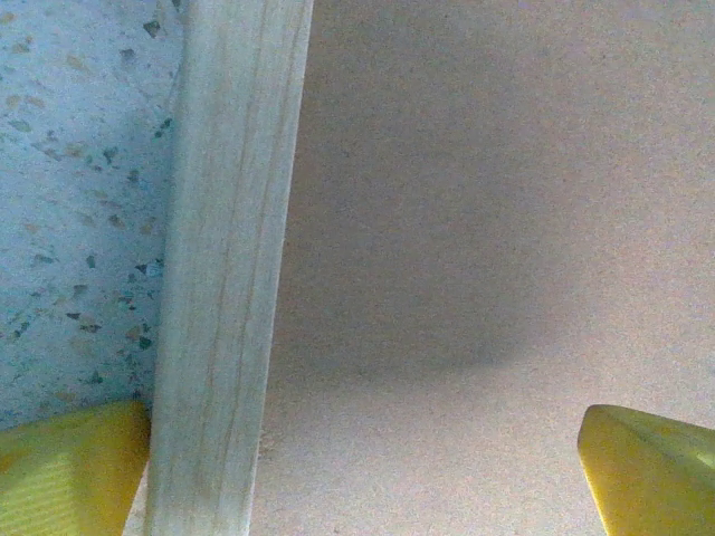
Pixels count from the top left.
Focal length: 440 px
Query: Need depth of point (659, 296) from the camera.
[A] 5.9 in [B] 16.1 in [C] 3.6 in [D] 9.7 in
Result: A
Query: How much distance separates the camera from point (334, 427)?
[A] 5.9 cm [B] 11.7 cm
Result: B
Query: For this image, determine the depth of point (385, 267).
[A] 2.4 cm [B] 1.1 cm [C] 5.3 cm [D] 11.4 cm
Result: D
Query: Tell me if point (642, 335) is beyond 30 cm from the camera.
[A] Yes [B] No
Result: B
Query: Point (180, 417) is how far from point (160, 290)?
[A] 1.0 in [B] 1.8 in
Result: A
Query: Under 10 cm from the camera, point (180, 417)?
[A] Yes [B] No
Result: A
